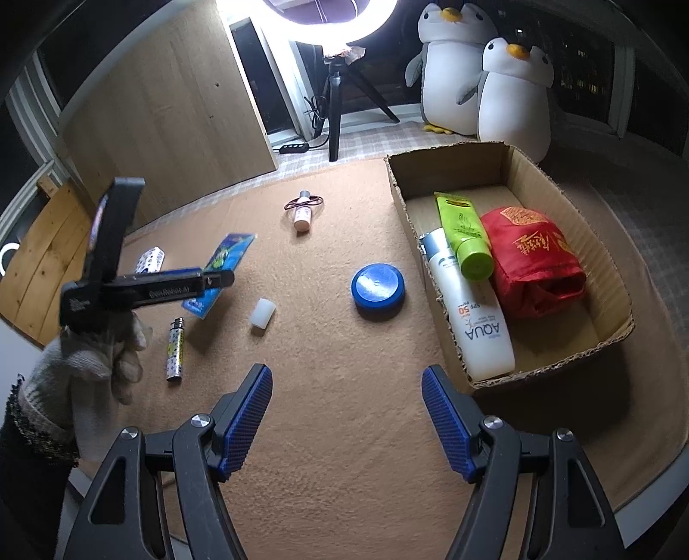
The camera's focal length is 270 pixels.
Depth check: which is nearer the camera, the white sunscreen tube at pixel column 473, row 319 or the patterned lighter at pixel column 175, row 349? The white sunscreen tube, it seems.
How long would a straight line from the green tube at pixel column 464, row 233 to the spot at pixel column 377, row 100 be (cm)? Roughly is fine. Around 40 centimetres.
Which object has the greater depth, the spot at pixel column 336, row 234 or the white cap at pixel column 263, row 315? The spot at pixel column 336, row 234 is further away.
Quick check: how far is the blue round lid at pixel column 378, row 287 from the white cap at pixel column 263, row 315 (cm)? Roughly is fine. approx 12 centimetres
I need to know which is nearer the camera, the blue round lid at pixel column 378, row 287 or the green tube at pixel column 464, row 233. Looks like the green tube.
